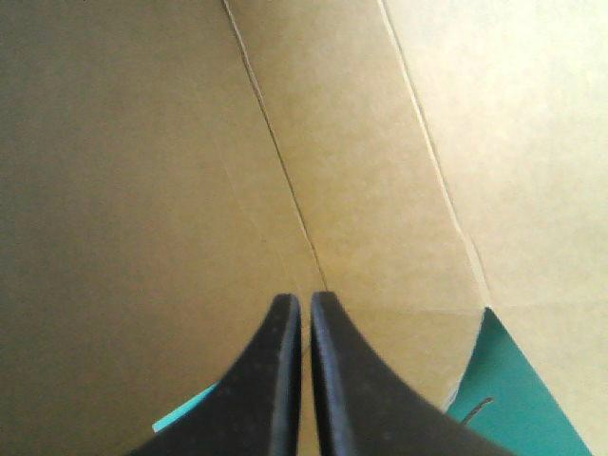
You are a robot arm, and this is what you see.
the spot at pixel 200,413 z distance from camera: 6.8 centimeters.
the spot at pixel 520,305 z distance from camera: 22.5 centimeters.
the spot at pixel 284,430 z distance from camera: 6.4 centimeters.
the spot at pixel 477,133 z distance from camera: 21.0 centimeters.
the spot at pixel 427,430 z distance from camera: 6.3 centimeters.
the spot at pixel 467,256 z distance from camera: 23.4 centimeters.
